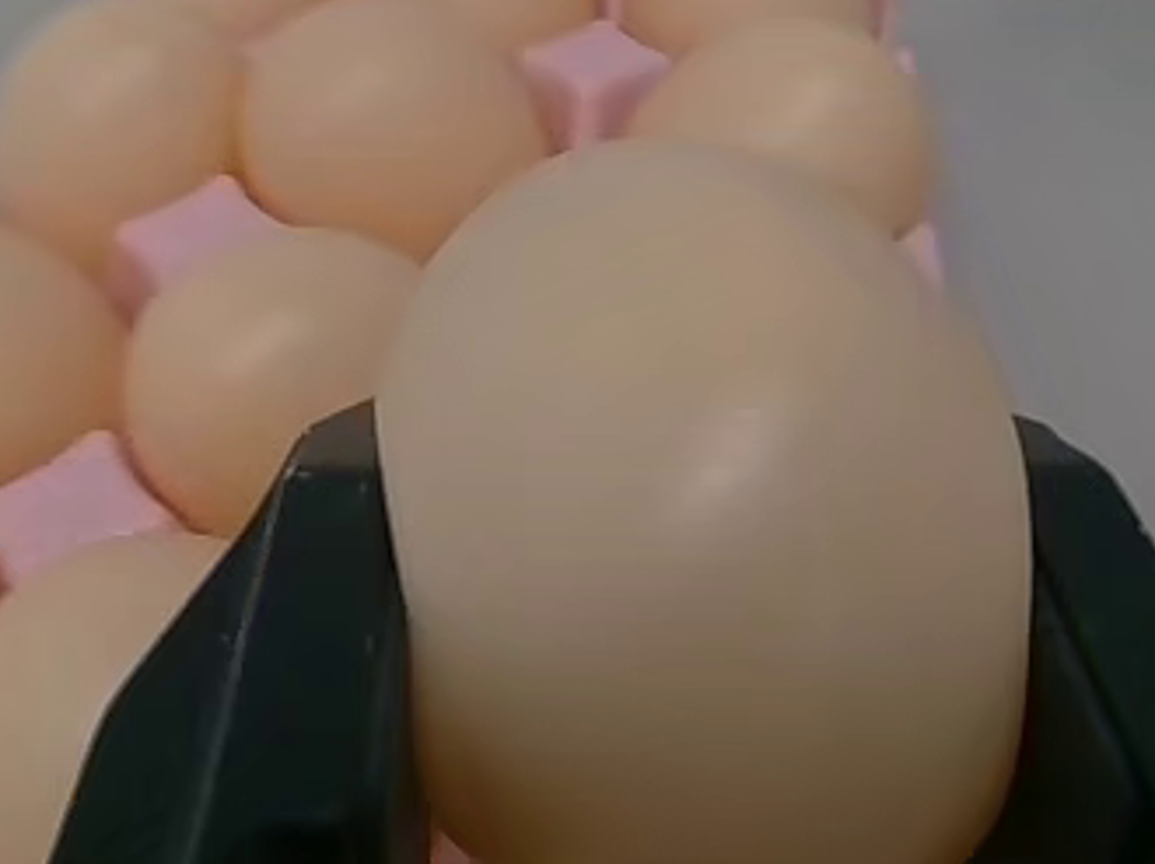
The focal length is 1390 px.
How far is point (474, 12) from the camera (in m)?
0.202
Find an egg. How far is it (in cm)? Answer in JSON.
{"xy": [701, 449], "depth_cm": 6.8}
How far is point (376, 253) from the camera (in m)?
0.151
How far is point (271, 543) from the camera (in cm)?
7.6
